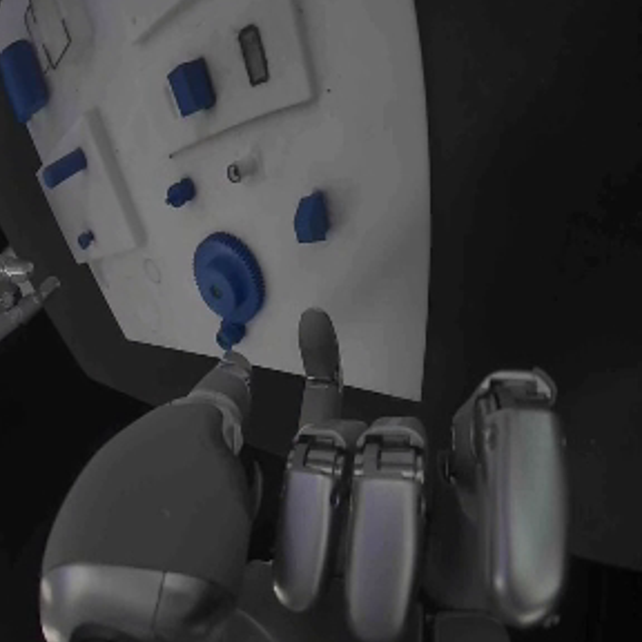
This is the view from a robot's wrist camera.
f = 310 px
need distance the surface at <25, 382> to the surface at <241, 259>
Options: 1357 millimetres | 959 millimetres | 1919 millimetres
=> 1357 millimetres
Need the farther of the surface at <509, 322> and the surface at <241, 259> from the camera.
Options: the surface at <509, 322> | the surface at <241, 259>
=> the surface at <241, 259>
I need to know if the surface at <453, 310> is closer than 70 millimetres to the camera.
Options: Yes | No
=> No
